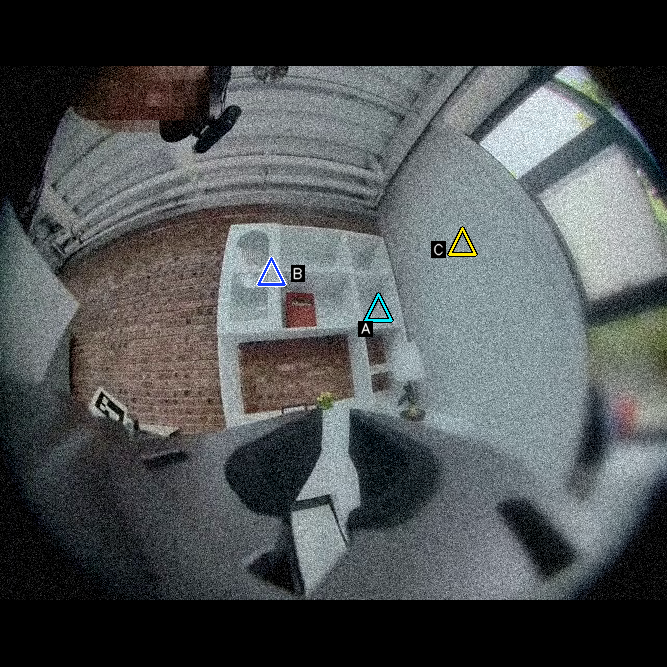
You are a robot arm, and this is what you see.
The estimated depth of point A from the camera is 112.0 cm.
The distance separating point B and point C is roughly 114.4 cm.
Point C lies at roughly 73.9 cm from the camera.
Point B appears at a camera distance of 74.4 cm.
